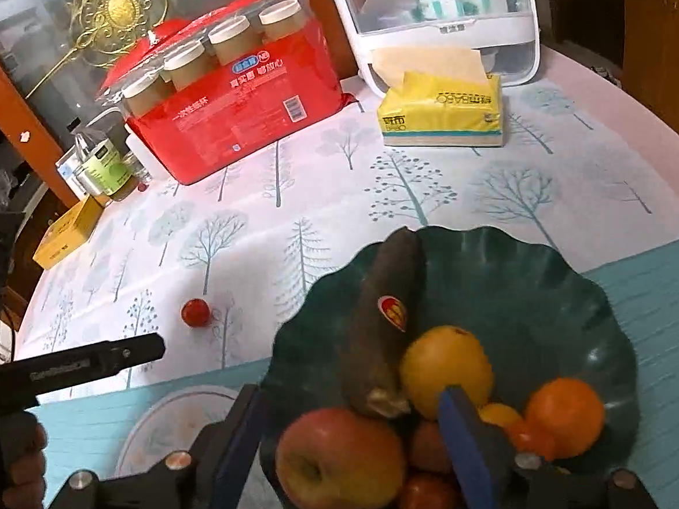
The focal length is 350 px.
Input: If you scatter-plot the objects' pixel coordinates on matplotlib's default y-up axes without inverting them, which of the apple or the yellow fruit located at (446, 368) is plotted higher?
Output: the apple
Input: From the camera's view, is it untrue that the yellow fruit located at (446, 368) is not to the right of the apple?
Output: yes
Input: If the apple tows the yellow fruit located at (446, 368) behind it, which way is the pair heading in the image, right or left?
Output: left
